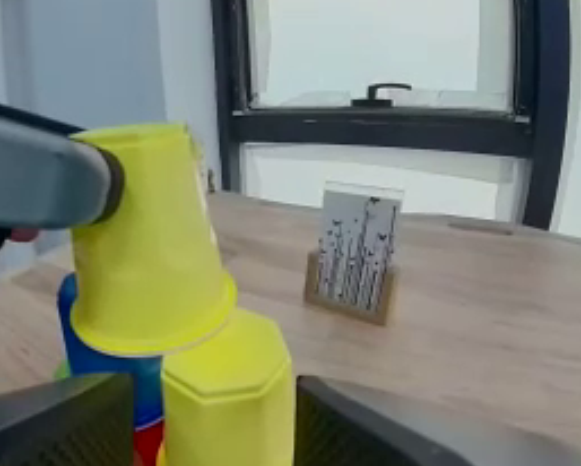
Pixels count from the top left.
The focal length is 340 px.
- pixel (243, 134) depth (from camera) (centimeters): 107
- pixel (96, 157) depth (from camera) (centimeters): 9
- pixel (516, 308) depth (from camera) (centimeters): 40
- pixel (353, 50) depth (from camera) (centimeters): 94
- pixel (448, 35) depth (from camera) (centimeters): 83
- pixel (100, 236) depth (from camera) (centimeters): 10
